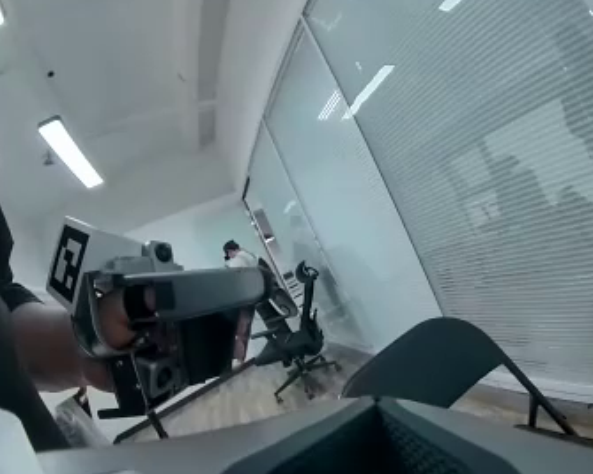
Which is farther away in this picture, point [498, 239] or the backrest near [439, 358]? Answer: When point [498, 239] and the backrest near [439, 358] are compared by camera distance, the farther is point [498, 239].
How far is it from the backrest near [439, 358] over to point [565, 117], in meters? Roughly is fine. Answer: Measured point to point, the backrest near [439, 358] and point [565, 117] are 0.82 m apart.
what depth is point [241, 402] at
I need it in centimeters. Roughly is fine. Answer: From the lens, point [241, 402] is about 288 cm away.
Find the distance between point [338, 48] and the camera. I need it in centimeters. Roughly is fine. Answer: The estimated depth of point [338, 48] from the camera is 135 cm.
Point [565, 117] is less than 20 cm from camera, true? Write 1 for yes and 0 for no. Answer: 0
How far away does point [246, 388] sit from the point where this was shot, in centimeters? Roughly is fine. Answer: Point [246, 388] appears at a camera distance of 323 cm.
